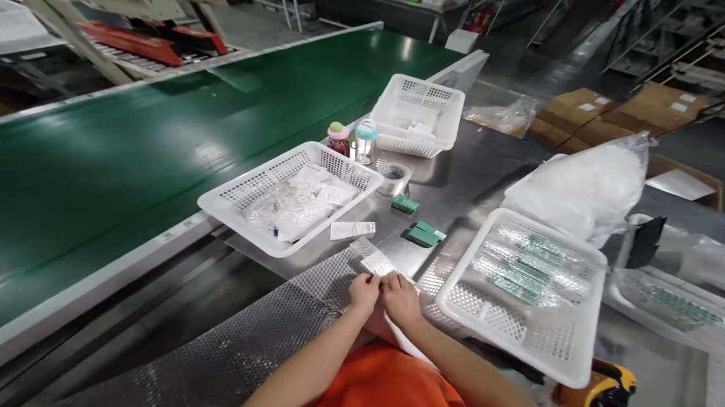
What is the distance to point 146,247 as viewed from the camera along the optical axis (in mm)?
538

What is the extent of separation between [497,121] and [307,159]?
1440 mm

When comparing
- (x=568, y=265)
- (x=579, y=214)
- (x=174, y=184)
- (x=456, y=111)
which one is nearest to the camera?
(x=568, y=265)

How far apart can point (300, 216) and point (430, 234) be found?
0.39 metres

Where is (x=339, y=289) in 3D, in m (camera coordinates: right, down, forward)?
(-0.056, 0.295, 0.523)

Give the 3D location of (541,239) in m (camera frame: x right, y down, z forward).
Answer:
(0.475, 0.126, 0.499)

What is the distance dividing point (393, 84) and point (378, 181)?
1.916ft

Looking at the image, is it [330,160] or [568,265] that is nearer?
[568,265]

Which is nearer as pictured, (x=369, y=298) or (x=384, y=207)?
(x=369, y=298)

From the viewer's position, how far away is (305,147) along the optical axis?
0.68 metres

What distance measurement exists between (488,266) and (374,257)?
10.74 inches

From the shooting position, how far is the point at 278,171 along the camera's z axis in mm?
669

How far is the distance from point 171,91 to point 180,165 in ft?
1.55

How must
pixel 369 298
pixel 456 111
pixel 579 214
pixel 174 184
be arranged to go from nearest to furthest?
pixel 369 298, pixel 579 214, pixel 174 184, pixel 456 111

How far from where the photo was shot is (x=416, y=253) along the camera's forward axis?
58.4cm

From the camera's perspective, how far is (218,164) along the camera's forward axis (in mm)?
722

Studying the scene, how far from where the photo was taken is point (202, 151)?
2.467 ft

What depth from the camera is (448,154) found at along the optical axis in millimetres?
883

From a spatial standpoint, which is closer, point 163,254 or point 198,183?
point 163,254

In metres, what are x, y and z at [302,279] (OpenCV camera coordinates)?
(-0.152, 0.262, 0.535)

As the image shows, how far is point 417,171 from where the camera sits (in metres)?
0.91

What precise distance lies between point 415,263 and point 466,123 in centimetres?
89.5

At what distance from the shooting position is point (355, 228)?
62.4 cm
